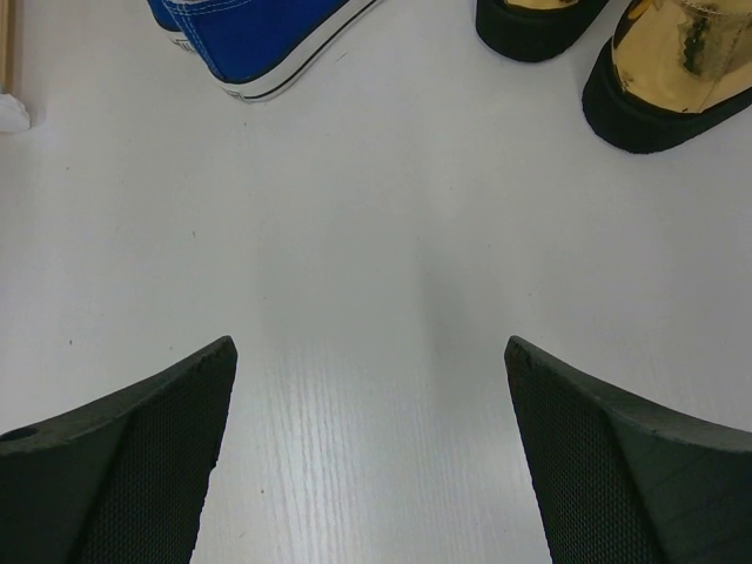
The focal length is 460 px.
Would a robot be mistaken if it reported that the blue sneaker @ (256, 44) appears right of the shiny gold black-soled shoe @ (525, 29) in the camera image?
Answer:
yes
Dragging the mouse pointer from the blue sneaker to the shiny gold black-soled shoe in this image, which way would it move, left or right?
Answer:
right
